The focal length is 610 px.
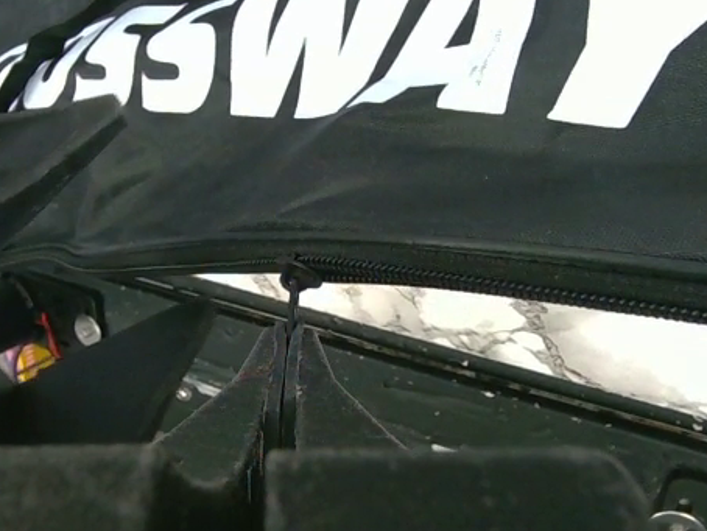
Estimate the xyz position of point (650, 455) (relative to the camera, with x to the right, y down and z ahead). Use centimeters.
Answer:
(15.3, 9.8, 32.4)

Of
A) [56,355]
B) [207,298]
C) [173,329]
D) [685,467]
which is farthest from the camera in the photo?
[56,355]

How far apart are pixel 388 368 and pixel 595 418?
11.9 centimetres

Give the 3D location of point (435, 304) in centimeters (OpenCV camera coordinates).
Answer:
(4.6, 2.2, 35.3)

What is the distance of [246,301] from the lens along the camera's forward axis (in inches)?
16.51

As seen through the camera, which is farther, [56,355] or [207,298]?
[56,355]

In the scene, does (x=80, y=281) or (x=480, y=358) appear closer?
(x=480, y=358)

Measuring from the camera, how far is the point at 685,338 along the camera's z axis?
29.8cm

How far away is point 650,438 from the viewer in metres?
0.322

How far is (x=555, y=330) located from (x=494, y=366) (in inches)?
1.66

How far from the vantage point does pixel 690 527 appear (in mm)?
321

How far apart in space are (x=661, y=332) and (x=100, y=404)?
255mm

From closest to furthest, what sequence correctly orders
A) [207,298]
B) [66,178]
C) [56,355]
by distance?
[66,178] → [207,298] → [56,355]

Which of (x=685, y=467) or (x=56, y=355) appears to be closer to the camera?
(x=685, y=467)

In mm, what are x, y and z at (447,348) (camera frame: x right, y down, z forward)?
(54, 48, 359)

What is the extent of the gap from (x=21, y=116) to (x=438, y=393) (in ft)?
0.922

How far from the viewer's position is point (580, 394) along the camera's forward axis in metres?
0.332

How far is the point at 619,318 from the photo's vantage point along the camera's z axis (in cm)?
30.9

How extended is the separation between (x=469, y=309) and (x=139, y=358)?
0.623 feet

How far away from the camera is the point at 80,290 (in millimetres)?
489

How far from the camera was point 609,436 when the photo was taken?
332 mm

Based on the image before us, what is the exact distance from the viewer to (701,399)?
0.304 metres

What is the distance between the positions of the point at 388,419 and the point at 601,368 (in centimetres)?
13.6
